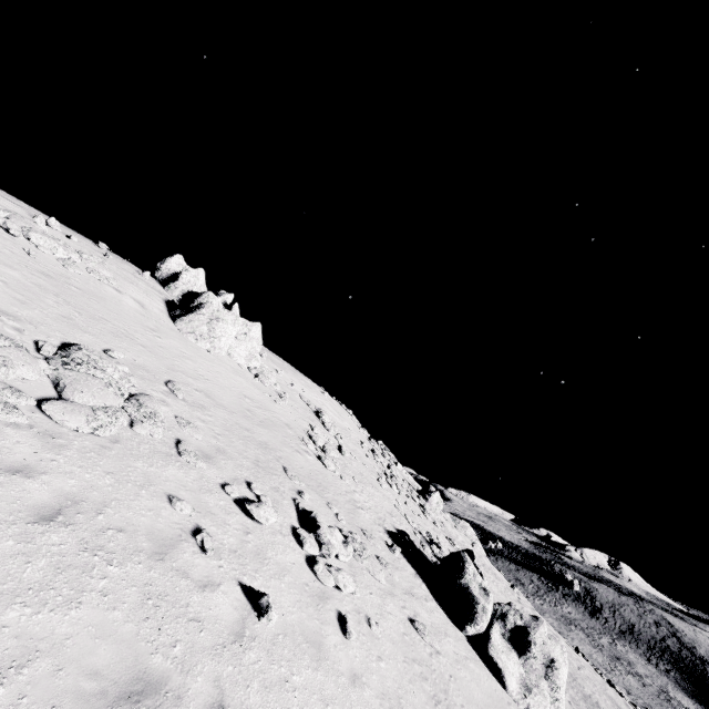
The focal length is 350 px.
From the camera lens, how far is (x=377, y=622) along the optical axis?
1091 cm

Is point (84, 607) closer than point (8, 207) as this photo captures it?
Yes

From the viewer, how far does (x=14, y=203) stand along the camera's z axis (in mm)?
19094

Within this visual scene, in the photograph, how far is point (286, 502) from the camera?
42.5 feet

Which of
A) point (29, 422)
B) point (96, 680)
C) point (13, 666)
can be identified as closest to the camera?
point (13, 666)

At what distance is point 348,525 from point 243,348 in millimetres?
13787

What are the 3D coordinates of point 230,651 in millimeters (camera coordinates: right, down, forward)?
(-2302, 5542, 6605)

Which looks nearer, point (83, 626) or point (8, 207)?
point (83, 626)

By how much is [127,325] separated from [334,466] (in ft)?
40.4

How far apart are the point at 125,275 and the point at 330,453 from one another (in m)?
16.3

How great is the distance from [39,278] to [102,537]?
1180cm

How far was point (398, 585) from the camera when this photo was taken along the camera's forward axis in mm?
14109

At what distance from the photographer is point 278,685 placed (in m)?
6.73

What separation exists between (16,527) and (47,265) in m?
13.6

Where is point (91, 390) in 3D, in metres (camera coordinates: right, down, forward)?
(-7.06, 0.97, 9.51)

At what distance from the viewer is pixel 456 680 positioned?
11.4 m

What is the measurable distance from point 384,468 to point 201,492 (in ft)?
86.4

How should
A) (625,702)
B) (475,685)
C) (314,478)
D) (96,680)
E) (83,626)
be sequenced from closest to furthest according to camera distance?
(96,680) → (83,626) → (475,685) → (314,478) → (625,702)

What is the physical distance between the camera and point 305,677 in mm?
7312

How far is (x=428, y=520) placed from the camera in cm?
3203

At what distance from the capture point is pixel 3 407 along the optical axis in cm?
736

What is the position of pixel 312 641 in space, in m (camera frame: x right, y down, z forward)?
(-0.97, 6.72, 8.28)

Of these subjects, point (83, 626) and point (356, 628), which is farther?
point (356, 628)
